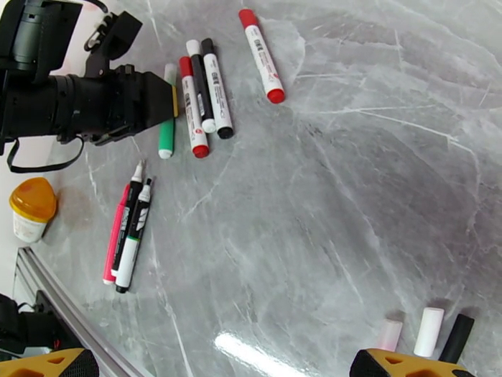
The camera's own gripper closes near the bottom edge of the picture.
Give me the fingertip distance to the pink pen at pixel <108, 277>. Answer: About 289 mm.
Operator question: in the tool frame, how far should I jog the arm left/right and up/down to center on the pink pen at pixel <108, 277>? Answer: Left by 140 mm; down by 132 mm.
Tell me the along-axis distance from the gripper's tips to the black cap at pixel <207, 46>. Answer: About 311 mm.
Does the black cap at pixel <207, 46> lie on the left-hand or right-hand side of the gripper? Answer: Left.
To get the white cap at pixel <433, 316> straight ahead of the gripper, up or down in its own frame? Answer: Down.
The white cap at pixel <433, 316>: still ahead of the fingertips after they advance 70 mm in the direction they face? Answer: No.
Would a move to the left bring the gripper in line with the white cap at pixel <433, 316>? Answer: No.
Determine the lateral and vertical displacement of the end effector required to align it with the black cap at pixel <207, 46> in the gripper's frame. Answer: Left by 20 mm; up by 121 mm.
